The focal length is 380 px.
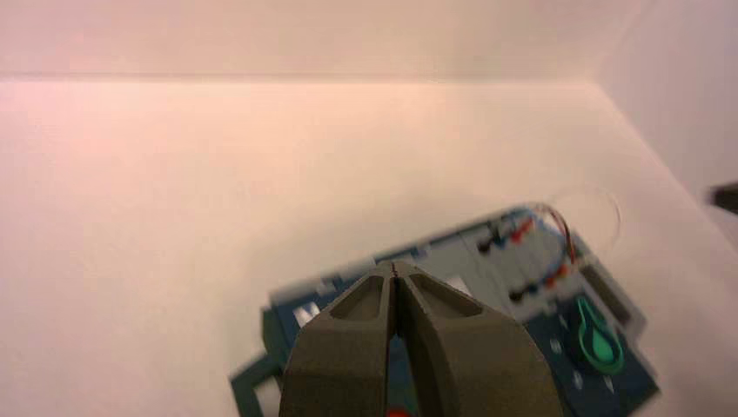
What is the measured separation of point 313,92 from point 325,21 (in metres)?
0.106

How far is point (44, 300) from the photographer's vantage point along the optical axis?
350mm

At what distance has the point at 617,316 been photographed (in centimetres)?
38.5

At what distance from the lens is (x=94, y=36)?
0.476 m

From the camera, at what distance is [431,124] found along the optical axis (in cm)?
62.2

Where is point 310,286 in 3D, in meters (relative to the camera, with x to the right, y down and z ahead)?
(-0.050, 0.065, 0.326)

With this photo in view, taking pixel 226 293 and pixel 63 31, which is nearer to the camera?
pixel 226 293

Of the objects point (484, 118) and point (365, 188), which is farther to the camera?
point (484, 118)

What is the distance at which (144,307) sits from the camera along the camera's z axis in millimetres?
367

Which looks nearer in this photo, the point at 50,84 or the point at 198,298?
the point at 198,298

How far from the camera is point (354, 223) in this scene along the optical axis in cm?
47.7

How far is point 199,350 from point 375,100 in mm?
449

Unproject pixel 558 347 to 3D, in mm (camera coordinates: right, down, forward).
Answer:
(177, 127, 349)

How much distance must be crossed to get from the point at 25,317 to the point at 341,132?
41.3cm

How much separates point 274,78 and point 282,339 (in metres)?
0.441

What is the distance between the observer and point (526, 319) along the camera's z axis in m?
0.358

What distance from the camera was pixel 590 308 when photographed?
0.376 meters
